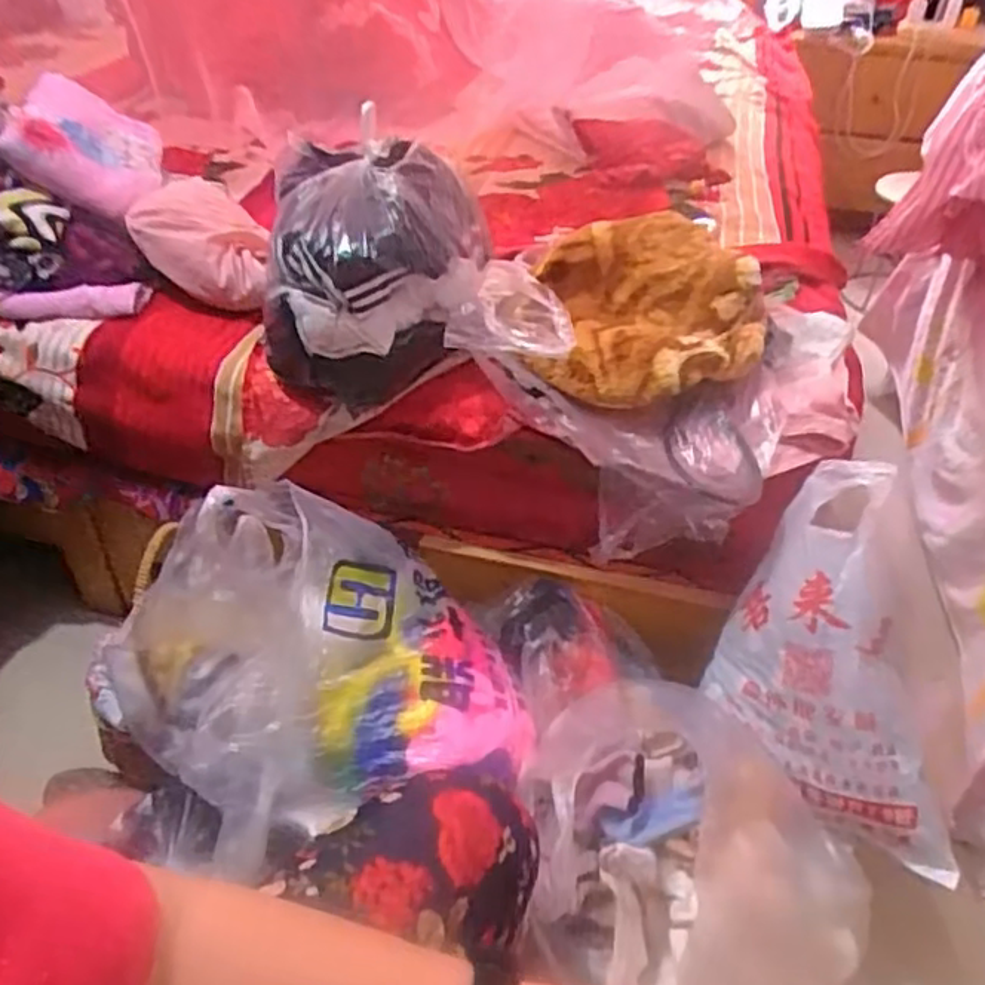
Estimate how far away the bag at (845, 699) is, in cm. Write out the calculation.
Edges: (885, 461), (885, 850)
Physical span ≈ 36.5 cm
Span in pixels = 850 - 461 = 389 px
Focal length ≈ 820 px
Distance from the camera = focal length * physical span / span in pixels = 820 * 36.5 / 389 = 76.9 cm
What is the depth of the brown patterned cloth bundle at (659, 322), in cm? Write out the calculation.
Edges: (524, 357), (762, 357)
Physical span ≈ 25.2 cm
Span in pixels = 762 - 524 = 238 px
Distance from the camera = focal length * physical span / span in pixels = 820 * 25.2 / 238 = 86.8 cm
